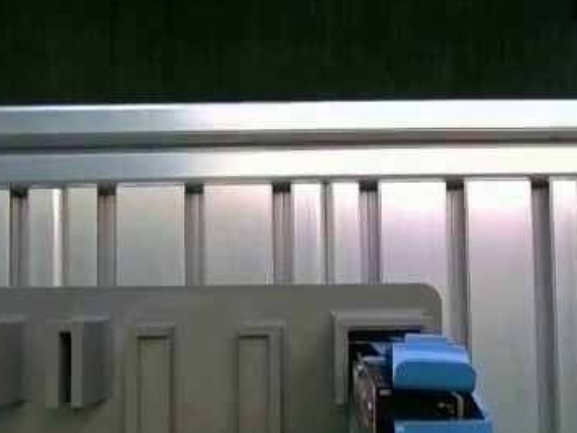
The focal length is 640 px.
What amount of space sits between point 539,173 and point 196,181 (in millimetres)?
157

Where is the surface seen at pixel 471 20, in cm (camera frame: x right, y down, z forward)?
(32.5, -34.7, 113.6)

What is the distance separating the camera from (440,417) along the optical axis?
129 mm

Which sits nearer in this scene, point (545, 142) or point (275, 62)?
point (545, 142)

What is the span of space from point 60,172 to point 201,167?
0.063 meters

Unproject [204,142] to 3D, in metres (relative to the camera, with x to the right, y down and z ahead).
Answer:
(-0.038, -0.033, 0.305)

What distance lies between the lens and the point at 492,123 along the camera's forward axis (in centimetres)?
29.0

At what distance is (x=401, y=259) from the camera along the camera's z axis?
286 mm

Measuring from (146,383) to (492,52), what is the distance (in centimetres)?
101.7

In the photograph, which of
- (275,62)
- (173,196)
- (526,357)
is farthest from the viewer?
(275,62)

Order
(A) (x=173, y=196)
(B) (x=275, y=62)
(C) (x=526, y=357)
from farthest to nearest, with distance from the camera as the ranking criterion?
(B) (x=275, y=62) > (A) (x=173, y=196) > (C) (x=526, y=357)

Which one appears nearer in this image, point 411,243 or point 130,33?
point 411,243

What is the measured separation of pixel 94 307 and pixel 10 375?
0.042 meters

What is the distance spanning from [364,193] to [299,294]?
0.056 metres

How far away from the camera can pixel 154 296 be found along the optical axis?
0.934ft

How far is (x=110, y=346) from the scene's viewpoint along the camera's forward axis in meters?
0.278

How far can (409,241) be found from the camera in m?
0.287

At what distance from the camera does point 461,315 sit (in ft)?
0.921

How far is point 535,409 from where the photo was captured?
0.271 metres

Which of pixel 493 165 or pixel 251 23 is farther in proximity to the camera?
pixel 251 23

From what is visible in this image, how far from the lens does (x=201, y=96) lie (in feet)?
3.786

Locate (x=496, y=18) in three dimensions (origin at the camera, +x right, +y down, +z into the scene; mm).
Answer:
(371, -351, 1133)

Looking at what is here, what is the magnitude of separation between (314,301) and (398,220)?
0.053 metres
